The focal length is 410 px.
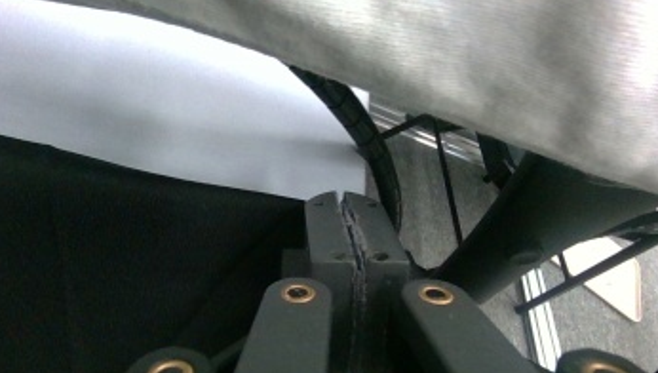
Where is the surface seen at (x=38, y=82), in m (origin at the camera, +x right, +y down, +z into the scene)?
(-0.095, -0.034, 0.130)

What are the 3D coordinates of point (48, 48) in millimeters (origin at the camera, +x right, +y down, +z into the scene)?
(-96, -47, 137)

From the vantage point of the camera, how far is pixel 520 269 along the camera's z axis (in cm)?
33.6

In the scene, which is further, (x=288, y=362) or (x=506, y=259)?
(x=506, y=259)

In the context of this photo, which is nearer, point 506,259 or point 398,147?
point 506,259

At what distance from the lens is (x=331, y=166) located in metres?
0.17

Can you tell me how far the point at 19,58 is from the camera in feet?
0.43

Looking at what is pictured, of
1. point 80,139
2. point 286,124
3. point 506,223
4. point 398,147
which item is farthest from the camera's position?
point 398,147

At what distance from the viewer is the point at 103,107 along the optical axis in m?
0.13

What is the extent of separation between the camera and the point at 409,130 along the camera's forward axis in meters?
1.30

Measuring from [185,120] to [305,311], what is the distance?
104mm

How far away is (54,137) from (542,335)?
1.19 meters

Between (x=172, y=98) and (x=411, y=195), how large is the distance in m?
1.06

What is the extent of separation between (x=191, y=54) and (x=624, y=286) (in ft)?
4.99

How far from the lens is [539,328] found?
3.492ft

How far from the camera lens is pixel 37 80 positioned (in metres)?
0.13

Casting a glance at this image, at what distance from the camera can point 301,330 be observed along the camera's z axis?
6.1cm

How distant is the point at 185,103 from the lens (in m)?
0.15

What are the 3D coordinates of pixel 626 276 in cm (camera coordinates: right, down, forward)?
(92.1, 28.2, 132.0)

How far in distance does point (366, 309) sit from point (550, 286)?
48.27 inches

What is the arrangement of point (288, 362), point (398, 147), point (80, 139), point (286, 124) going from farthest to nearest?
point (398, 147) → point (286, 124) → point (80, 139) → point (288, 362)

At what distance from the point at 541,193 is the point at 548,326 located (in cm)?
97.7

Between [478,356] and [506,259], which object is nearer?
[478,356]
